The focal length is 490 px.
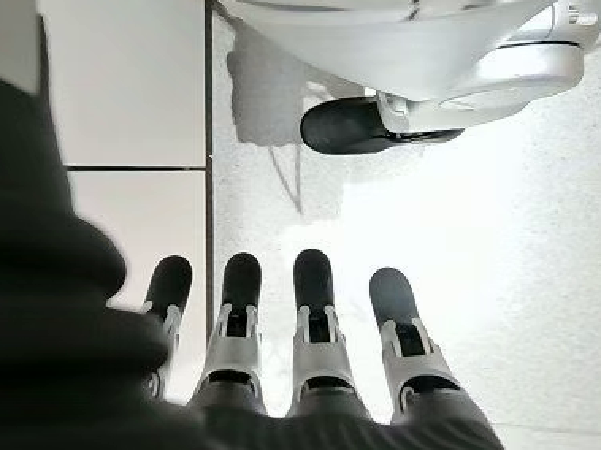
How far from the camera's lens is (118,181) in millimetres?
355

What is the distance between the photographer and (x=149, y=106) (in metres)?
0.40

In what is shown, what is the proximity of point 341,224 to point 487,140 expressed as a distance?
7.37 inches

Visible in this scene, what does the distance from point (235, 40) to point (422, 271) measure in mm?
348

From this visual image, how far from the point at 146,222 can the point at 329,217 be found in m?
0.24

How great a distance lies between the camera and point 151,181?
0.41 m

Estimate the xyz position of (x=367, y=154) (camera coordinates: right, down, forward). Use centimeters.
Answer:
(7.7, -8.2, 58.0)

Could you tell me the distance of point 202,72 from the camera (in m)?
0.50

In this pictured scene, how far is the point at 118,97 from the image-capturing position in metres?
0.35

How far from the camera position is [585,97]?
0.57 meters

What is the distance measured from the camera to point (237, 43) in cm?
58.2

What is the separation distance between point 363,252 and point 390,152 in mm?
119

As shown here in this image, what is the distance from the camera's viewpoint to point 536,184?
0.58 metres

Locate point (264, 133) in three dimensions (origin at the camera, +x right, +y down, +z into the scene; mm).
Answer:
(-43, -109, 584)

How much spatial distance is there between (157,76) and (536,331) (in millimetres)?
471

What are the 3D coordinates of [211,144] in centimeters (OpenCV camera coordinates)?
(-10.5, -9.4, 57.6)

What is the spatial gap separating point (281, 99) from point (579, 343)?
41.3cm

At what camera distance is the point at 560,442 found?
0.58 m
